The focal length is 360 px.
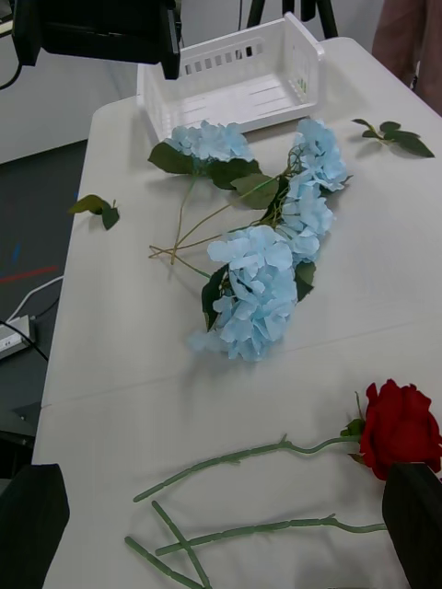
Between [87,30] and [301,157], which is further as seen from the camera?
[301,157]

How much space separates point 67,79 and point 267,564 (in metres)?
2.646

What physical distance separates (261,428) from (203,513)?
10.3 centimetres

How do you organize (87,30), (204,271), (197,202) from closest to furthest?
(87,30) → (204,271) → (197,202)

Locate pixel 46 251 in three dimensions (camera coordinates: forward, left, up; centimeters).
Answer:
(187.1, 88.1, 22.9)

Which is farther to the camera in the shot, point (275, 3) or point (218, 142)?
point (275, 3)

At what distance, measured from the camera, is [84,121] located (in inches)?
94.70

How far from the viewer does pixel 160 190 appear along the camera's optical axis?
70.8 centimetres

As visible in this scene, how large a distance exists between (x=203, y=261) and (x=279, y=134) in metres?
0.358

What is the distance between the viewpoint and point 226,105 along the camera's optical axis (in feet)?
2.782

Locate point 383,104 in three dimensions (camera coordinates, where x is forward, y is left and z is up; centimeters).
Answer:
(72.7, -34.0, 38.9)

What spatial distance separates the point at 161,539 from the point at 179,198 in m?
0.535

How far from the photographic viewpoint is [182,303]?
1.724 feet

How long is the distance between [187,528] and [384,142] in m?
0.680

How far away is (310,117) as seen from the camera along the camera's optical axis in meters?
0.752

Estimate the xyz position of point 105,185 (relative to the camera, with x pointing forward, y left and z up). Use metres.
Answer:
(0.759, 0.233, 0.232)

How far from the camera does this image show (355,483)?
34.7 centimetres

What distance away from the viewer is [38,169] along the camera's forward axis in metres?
2.405

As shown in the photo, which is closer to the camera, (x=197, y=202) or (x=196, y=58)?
(x=197, y=202)

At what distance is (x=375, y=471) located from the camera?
0.332 m

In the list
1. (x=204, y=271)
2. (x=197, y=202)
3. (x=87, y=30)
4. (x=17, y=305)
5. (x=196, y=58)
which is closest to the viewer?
(x=87, y=30)

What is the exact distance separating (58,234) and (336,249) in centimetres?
176.5

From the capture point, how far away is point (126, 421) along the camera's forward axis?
1.425 feet
